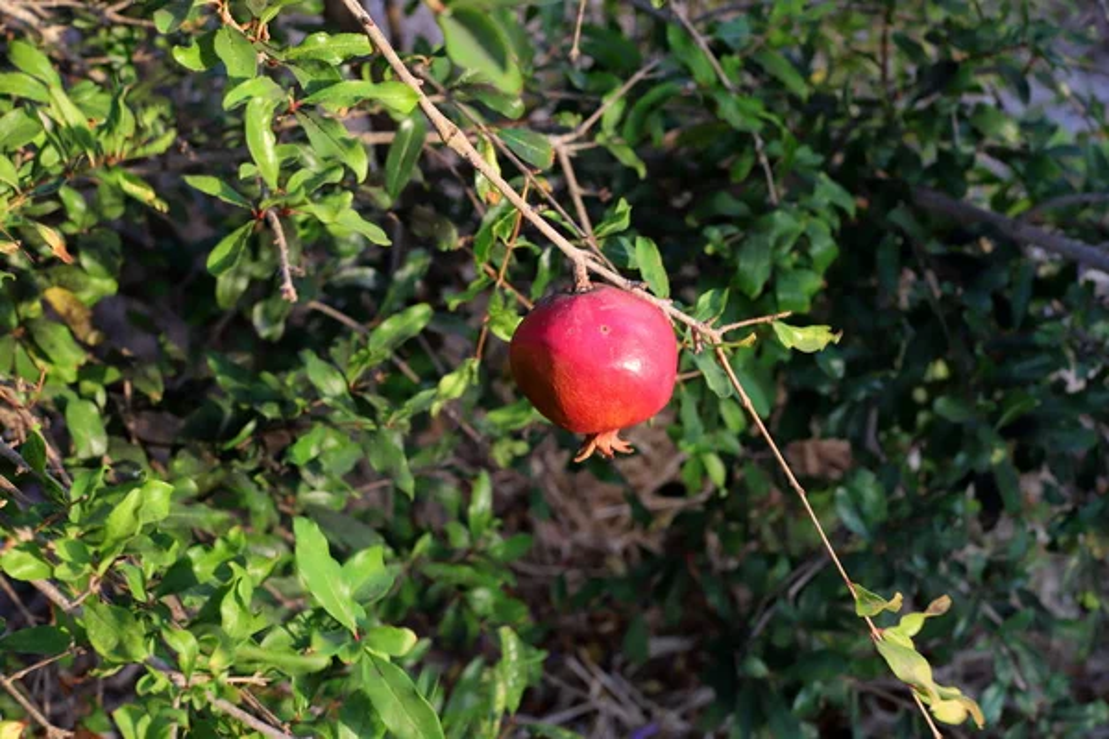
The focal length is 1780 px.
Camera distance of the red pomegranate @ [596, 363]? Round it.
0.82 meters
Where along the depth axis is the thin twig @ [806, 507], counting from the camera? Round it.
0.83 meters
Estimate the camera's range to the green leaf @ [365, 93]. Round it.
0.90 meters
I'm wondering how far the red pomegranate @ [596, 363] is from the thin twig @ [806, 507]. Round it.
0.12 meters
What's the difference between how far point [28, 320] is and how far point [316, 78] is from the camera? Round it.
0.22 meters
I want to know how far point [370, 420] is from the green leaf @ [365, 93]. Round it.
0.29 meters
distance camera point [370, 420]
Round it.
1.12 meters
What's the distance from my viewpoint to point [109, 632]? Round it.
0.89 meters
